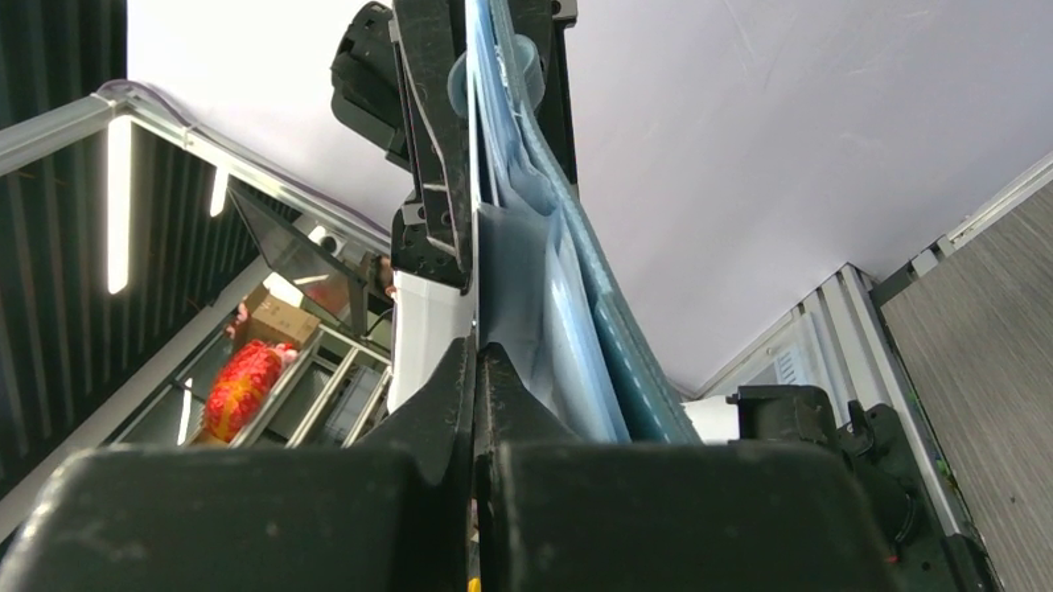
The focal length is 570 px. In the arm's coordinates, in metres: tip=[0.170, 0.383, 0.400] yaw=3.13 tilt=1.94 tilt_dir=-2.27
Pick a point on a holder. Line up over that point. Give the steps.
Holder: pixel (593, 340)
Where the gripper would land: below the picture
Gap right in the picture ≈ 0.020 m
Gap up in the picture ≈ -0.031 m (measured in the arm's xy plane; from this camera angle, the point appears above the landing spot)
Picture right, in the arm's axes = (cos(yaw), sin(yaw)) = (cos(3.13), sin(3.13)) = (-1.000, 0.012)
Picture up, in the arm's axes = (-sin(yaw), cos(yaw)) = (-0.012, -1.000)
Move = gap right * picture right + gap up * picture up = 0.020 * (-1.000, 0.012) + (-0.031) * (-0.012, -1.000) = (-0.020, 0.031) m
Target = tip + move = (0.170, 0.383) + (-0.020, 0.031) = (0.150, 0.414) m
Length of the move = sqrt((-0.020)^2 + 0.031^2) = 0.037 m
Lined up already (within 0.02 m)? 0.037 >= 0.02, so no
